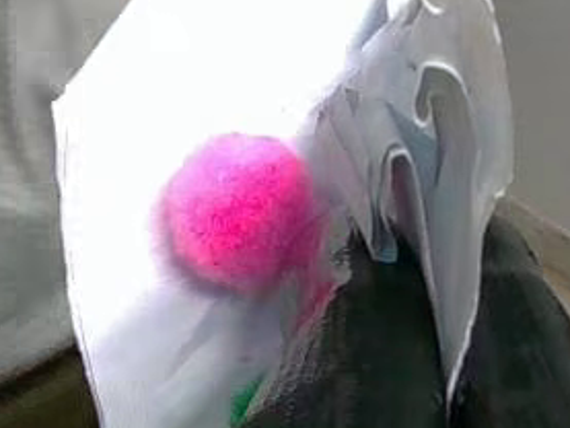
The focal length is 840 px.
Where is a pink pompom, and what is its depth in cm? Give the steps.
Pixel: (237, 204)
Edges: (224, 137), (257, 289)
Size in the image = sqrt((257 - 224)^2 + (289 - 137)^2) = 156 px
Actual size ≈ 2.1 cm
Depth = focal length * actual size / size in the image = 840 * 2.1 / 156 = 11.3 cm
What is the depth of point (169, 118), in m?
0.12
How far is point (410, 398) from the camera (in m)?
0.06
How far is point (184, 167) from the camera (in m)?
0.12
